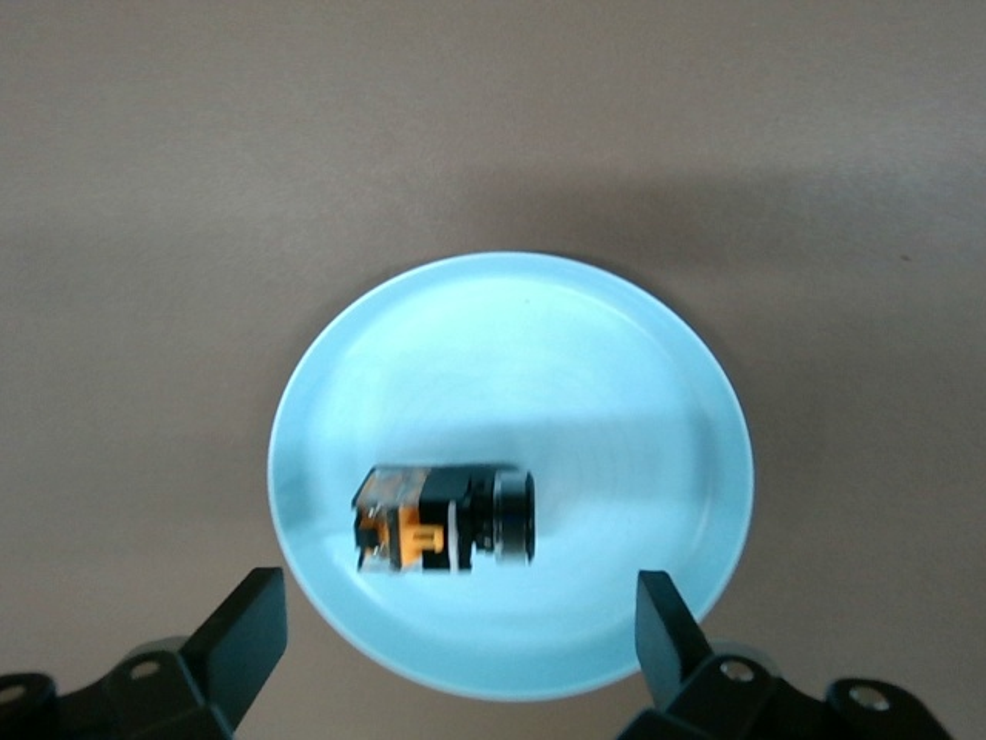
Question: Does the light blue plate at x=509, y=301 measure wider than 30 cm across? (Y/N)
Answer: N

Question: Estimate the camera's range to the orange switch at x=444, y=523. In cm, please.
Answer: about 21.2 cm

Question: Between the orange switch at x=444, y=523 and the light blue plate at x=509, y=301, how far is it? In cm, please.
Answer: about 8.3 cm

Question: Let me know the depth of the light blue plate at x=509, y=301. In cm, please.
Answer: about 21.9 cm

